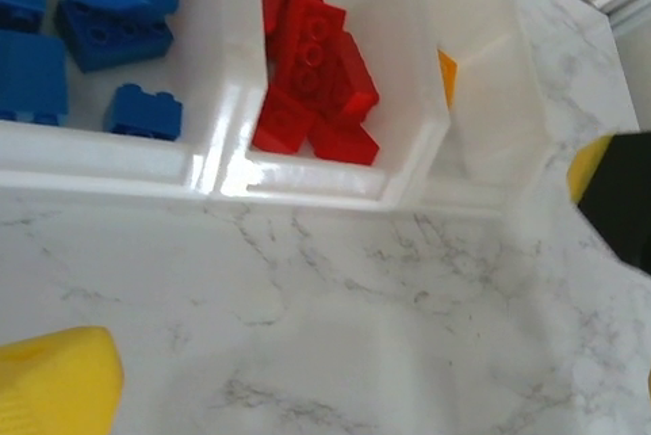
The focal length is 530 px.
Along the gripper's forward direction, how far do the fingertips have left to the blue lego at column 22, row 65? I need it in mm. Looks like 156 mm.
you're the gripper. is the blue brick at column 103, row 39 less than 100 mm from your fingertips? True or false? False.
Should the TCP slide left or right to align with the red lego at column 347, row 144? Looks like left.
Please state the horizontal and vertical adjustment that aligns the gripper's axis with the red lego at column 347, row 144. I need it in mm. The gripper should go 25 mm left and 63 mm down.
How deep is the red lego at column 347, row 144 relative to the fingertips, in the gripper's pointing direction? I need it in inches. Roughly 9.1 in ahead of the tips.
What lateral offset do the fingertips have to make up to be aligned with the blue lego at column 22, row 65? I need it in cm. For the blue lego at column 22, row 65: 16.1 cm left.
